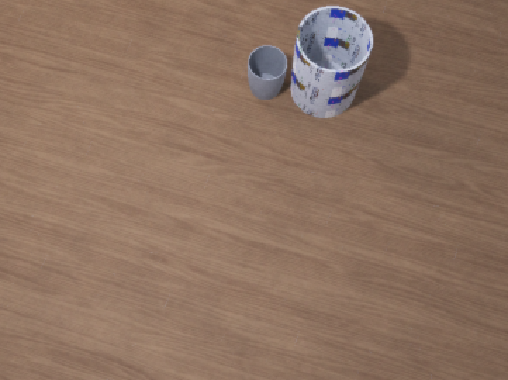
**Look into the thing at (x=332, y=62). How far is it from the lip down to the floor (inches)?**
4.8

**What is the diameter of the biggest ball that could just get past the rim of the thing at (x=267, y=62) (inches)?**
1.8

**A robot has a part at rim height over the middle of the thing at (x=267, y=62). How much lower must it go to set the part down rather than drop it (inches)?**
2.5

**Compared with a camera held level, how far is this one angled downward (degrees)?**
69

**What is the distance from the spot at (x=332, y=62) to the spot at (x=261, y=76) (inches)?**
3.8

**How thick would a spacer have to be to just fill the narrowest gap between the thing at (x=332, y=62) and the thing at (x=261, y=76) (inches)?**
0.3

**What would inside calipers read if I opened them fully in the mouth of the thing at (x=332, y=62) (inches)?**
3.3

